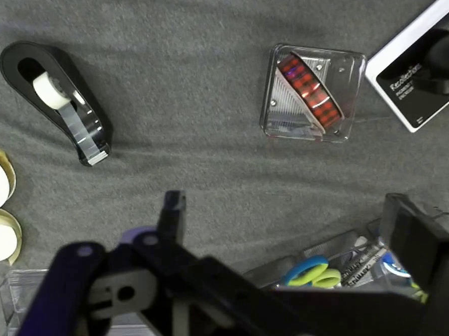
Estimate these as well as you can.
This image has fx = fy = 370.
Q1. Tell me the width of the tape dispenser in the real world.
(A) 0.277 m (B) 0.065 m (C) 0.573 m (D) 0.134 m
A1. B

